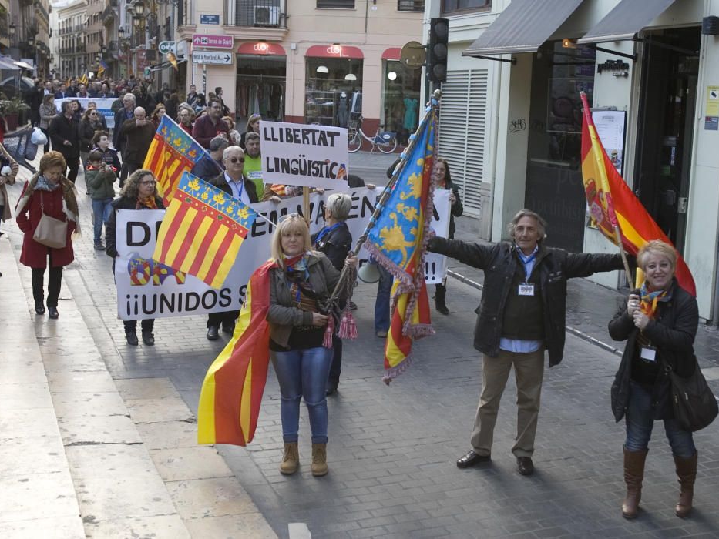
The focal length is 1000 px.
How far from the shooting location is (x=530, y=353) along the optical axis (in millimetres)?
6433

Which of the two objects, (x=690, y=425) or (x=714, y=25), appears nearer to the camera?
(x=690, y=425)

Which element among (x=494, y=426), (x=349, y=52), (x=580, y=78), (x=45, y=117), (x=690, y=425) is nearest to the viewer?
(x=690, y=425)

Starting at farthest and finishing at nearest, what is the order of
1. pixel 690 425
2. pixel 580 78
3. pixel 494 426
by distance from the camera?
pixel 580 78 → pixel 494 426 → pixel 690 425

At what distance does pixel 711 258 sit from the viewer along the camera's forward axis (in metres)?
11.0

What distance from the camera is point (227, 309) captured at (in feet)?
32.5

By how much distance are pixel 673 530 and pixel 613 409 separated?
754 mm

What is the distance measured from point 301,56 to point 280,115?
8.25 ft

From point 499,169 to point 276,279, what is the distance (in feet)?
34.8

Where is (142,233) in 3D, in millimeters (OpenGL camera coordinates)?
(-2106, 347, -9736)

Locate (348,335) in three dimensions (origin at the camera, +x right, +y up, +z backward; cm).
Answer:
(-7, -43, -647)

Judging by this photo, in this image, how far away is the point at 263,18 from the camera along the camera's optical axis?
39.6m

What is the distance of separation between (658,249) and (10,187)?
18.0 meters

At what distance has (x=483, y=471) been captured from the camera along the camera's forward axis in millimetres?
6611

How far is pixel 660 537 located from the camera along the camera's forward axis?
18.4 ft

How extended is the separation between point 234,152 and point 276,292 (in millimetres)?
4415

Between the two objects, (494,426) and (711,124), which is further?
(711,124)

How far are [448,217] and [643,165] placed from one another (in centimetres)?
311

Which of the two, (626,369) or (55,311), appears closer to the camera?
(626,369)

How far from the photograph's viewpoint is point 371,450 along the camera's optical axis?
699 centimetres

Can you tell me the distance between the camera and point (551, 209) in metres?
15.4

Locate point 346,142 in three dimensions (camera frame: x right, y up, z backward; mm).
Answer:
(-126, 1225, -9689)

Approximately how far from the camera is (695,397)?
5.63 m
